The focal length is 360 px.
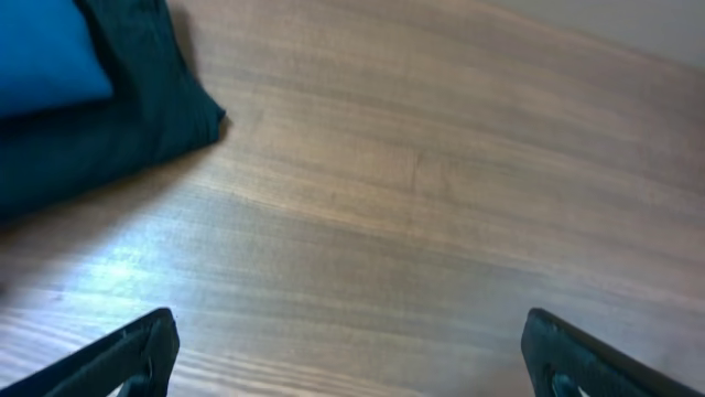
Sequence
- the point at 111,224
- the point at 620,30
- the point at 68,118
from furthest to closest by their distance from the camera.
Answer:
the point at 620,30, the point at 111,224, the point at 68,118

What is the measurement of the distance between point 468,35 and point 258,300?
0.412 metres

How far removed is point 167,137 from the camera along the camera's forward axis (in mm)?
288

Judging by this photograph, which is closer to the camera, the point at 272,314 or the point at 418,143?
the point at 272,314

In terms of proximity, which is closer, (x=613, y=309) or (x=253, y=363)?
(x=253, y=363)

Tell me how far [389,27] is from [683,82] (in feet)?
1.492

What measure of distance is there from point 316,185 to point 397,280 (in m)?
0.113

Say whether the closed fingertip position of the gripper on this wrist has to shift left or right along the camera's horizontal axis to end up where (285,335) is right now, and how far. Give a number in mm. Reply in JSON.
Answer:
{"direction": "left", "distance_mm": 51}

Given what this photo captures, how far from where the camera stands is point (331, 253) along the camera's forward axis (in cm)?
31.2

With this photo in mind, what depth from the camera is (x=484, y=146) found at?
396 mm

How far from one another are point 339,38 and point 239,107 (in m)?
0.151

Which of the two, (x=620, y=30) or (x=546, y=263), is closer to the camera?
(x=546, y=263)

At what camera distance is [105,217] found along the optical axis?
0.283 m

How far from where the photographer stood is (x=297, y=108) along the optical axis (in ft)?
1.197

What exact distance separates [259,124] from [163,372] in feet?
0.946

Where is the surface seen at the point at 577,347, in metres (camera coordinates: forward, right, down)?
(0.073, 0.046, 0.031)

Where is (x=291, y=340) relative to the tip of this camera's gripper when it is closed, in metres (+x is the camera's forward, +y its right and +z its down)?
(0.182, -0.047, 0.076)

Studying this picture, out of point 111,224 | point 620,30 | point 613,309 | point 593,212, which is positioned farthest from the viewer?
point 620,30

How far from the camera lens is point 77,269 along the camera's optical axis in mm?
264

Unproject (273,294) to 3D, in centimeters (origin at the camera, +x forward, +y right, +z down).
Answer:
(28.8, -6.4, 7.7)

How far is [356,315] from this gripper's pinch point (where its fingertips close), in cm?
20.9

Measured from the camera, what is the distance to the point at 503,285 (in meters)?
0.334

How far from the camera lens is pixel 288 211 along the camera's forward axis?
1.045ft

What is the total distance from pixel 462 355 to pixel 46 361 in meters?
0.306

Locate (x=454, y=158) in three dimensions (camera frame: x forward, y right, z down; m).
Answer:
(0.381, 0.108, -0.044)

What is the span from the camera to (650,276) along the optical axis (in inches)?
14.73

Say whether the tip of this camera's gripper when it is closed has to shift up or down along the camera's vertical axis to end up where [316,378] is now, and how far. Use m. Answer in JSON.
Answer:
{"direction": "down", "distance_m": 0.102}
